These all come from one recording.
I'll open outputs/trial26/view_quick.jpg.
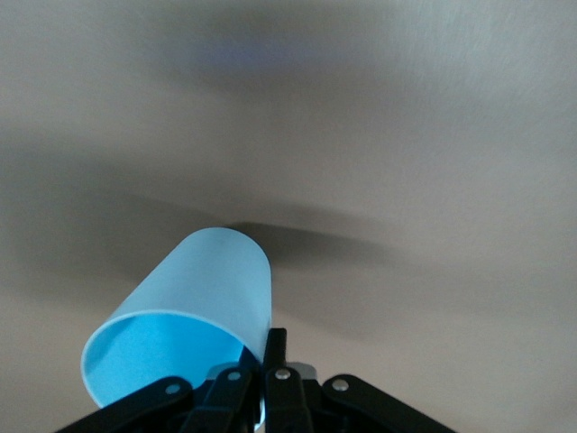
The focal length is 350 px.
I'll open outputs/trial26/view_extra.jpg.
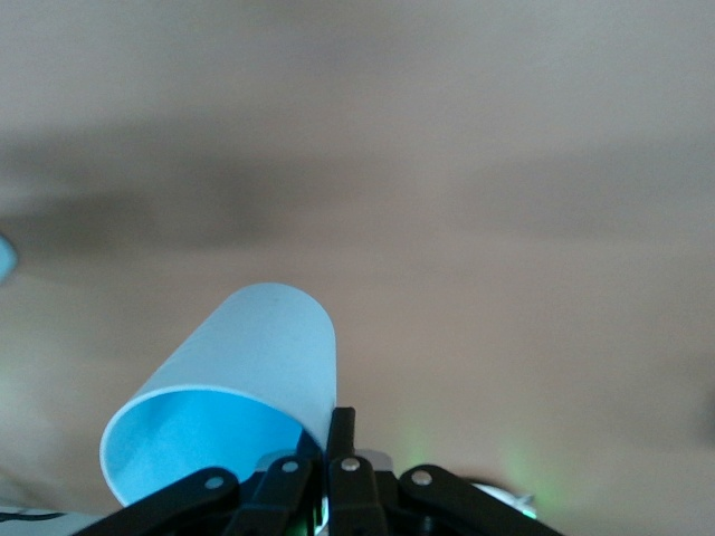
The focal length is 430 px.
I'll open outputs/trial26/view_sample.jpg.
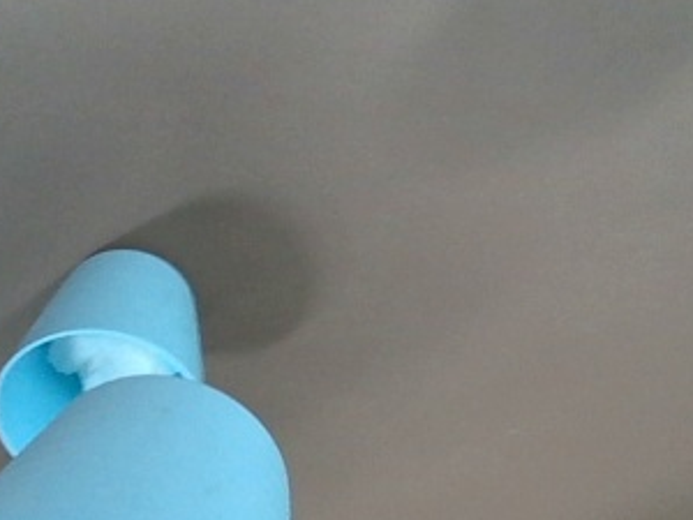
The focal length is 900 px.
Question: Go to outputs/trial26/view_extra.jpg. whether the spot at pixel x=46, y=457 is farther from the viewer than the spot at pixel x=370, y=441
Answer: Yes

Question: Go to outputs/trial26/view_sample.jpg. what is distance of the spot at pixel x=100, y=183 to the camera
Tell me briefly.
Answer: 0.361 metres, roughly.

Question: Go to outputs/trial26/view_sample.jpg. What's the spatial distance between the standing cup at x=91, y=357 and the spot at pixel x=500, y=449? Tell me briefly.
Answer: It comes to 0.209 metres.

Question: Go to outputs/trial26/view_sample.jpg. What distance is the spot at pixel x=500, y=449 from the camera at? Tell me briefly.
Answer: Estimated at 0.442 metres.

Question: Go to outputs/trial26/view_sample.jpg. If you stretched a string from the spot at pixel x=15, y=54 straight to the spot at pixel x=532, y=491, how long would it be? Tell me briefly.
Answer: Somewhere around 0.318 metres.

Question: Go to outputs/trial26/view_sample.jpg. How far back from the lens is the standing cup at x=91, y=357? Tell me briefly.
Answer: 0.344 metres from the camera.

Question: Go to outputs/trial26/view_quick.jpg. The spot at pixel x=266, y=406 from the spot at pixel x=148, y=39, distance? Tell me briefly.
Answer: That's roughly 0.165 metres.

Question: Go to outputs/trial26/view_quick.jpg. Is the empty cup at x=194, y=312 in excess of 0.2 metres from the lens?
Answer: No

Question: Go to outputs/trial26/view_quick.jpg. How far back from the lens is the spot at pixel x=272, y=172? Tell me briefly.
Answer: I'd estimate 0.188 metres.

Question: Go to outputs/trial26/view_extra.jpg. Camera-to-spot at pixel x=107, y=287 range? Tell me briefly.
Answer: I'd estimate 0.442 metres.

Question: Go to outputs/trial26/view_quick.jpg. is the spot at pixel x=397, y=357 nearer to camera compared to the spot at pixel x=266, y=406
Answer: No

